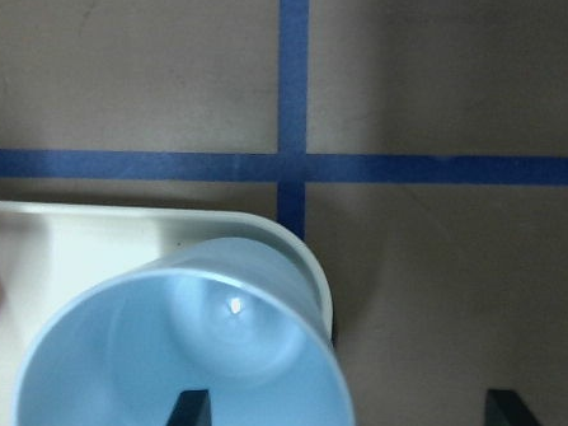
The distance from the camera to the spot at (419, 22) is 19.4 centimetres.
Relative to the camera, the spot at (192, 294) sits at a depth of 21.2 centimetres.
The distance between the camera and the spot at (322, 313) comes out to 20.0 centimetres.
The image puts the spot at (558, 3) at a depth of 19.0 centimetres.
A straight line from the spot at (192, 294) to the spot at (126, 108) would be 6.9 centimetres long.
The 3D distance between the spot at (510, 228) and the spot at (364, 27) comes to 8.6 centimetres.
